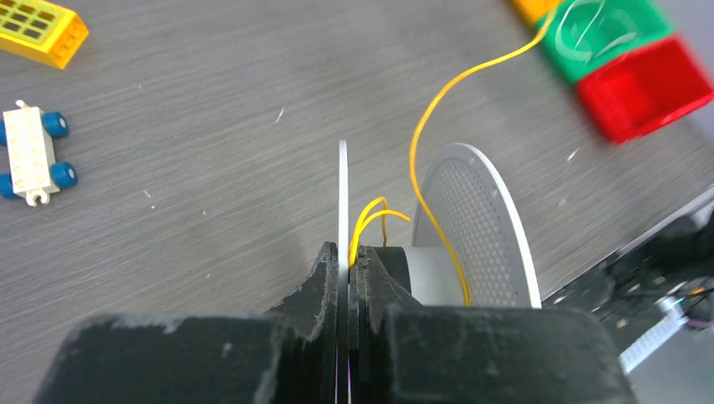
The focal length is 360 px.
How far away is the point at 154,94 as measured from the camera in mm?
453

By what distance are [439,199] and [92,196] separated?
393mm

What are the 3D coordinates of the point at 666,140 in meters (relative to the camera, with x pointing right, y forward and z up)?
(0.531, 0.617, 0.106)

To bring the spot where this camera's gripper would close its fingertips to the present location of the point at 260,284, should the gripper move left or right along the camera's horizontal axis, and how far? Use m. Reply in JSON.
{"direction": "left", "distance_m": 0.106}

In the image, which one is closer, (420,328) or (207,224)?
(420,328)

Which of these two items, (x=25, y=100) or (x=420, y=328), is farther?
(x=25, y=100)

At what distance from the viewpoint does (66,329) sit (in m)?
0.359

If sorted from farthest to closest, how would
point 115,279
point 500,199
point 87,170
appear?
point 87,170 → point 115,279 → point 500,199

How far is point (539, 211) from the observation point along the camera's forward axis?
0.519m

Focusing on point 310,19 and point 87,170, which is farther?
point 310,19

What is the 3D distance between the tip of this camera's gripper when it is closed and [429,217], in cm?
8.6

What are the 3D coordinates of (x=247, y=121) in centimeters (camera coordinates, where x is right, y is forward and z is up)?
(-14.1, 46.8, 10.5)

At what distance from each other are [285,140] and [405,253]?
0.316m

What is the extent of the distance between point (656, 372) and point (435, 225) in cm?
49.2

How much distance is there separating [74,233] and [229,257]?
0.163m

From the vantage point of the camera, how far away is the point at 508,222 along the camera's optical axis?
0.136 m

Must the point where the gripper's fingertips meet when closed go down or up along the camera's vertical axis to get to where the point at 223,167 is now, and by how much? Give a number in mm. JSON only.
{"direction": "up", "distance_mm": 61}

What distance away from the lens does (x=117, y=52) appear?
0.460 m

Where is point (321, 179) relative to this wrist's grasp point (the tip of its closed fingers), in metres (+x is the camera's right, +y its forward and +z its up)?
(-0.043, 0.315, 0.048)

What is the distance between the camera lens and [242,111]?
1.544 ft

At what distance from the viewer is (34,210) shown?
38.5 cm

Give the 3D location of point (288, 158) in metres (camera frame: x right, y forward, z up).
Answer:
(-0.088, 0.464, 0.056)

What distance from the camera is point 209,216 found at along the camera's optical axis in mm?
422

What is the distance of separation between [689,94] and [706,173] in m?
0.141

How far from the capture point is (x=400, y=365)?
0.102ft

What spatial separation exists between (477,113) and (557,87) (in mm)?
170

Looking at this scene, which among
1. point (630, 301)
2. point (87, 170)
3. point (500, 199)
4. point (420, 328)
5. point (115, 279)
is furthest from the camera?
point (630, 301)
